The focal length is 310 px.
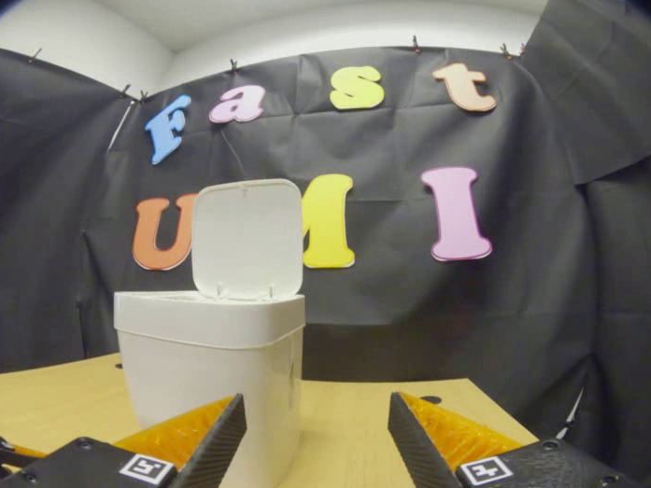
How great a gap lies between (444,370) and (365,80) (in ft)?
3.69

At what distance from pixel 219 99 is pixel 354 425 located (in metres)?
1.36

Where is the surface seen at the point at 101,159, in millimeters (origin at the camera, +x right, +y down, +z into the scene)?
(-1045, -484, 1047)

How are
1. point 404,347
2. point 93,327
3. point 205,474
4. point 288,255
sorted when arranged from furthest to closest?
point 93,327, point 404,347, point 288,255, point 205,474

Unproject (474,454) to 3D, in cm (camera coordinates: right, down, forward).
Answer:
(5.4, 8.3, 6.9)

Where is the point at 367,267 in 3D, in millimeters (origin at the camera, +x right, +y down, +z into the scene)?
(113, 71, 790)

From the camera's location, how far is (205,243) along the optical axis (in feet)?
1.53

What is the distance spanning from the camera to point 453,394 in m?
0.57

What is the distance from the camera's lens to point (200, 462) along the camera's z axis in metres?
0.07

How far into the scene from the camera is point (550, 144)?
0.70 metres

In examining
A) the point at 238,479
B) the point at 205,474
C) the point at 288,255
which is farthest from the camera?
the point at 288,255

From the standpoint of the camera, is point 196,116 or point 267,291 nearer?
point 267,291

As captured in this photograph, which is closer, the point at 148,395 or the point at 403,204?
the point at 148,395

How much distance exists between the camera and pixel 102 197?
101.1cm

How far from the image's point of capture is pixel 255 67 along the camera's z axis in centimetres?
109.6

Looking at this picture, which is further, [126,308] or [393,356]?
[393,356]

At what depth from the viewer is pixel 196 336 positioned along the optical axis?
0.778ft

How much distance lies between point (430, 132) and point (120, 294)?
0.93 metres

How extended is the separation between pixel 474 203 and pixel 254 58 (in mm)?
1420

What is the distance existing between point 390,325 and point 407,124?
2.320 ft

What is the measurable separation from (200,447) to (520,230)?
868 mm

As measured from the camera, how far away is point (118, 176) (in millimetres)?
1038

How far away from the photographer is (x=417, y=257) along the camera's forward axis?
2.486 feet
